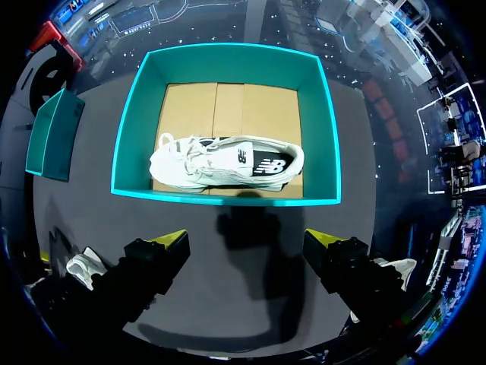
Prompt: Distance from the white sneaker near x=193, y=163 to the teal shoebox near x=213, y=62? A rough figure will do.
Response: 23 cm

